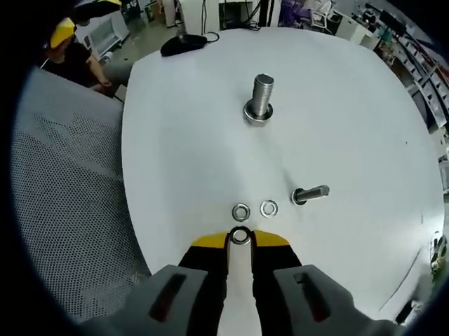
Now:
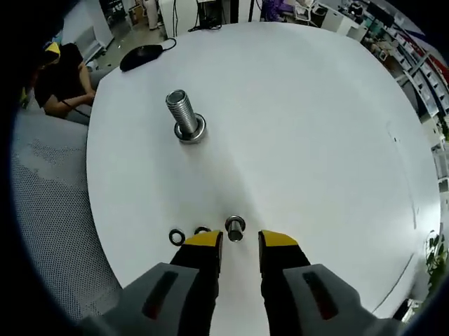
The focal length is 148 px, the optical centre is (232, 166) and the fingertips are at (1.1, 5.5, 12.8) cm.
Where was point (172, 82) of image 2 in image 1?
[217, 72]
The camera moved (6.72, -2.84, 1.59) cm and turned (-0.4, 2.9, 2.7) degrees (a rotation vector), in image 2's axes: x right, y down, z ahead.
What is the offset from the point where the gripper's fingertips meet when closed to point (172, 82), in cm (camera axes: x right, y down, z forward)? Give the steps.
In image 1: (217, 72)
Lens distortion: too large to triangulate
Depth by eye ≈ 19.9 cm
Right of the camera ≈ -9.9 cm
Down from the camera ≈ -13.7 cm
From the fingertips = (right, down, depth) - fingertips = (-9.9, -13.7, 19.9) - (1.1, 5.5, 12.8) = (-11.0, -19.2, 7.1) cm
Is that point where the fingertips would close? no
